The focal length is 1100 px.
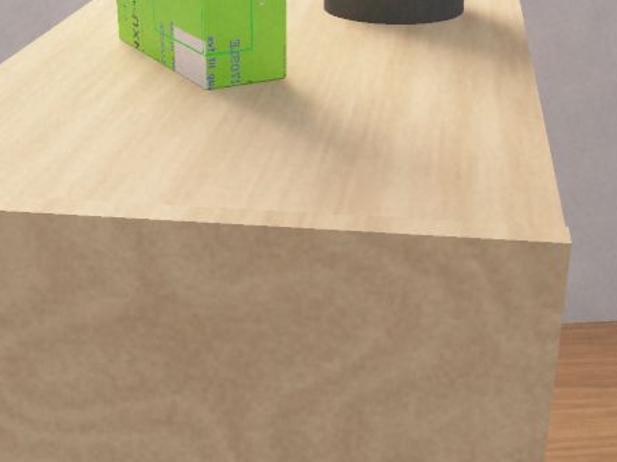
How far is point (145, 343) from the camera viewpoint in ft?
0.91

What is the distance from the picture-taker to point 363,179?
29.1 centimetres

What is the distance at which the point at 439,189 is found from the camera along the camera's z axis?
0.934 feet

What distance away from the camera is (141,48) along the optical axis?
0.41 m

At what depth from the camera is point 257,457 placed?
0.944 ft

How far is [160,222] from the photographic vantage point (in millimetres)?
264

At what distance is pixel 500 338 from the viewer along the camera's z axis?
26.5 centimetres

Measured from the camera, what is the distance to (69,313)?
277mm

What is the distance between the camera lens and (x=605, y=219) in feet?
3.60
